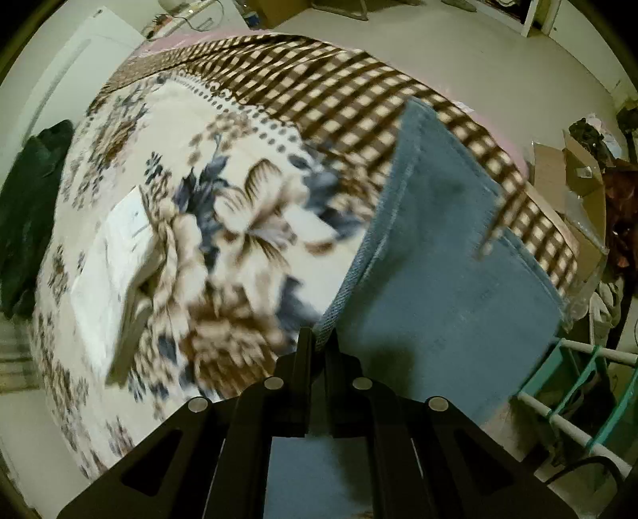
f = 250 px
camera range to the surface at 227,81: 255 millimeters
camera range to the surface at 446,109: 179 millimeters
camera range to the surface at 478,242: 148 millimeters
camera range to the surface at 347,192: 199 millimeters
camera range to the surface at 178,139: 268 millimeters
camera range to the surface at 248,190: 223 millimeters
